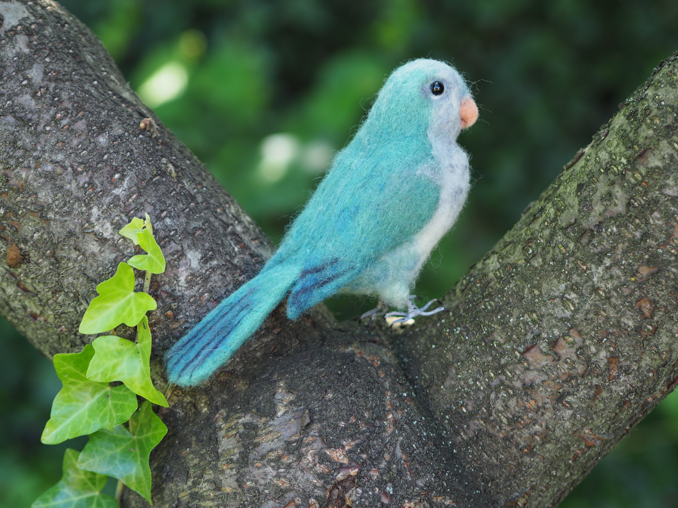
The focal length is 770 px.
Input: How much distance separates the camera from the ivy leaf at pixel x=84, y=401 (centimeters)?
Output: 22.2 centimeters
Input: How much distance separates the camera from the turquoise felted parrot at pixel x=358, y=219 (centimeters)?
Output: 24.2 centimeters
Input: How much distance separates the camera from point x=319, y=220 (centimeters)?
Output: 24.6 centimeters
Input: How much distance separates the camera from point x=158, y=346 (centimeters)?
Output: 22.7 centimeters
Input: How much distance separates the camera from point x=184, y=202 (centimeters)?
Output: 23.5 centimeters
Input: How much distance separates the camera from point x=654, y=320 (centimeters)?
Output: 20.5 centimeters
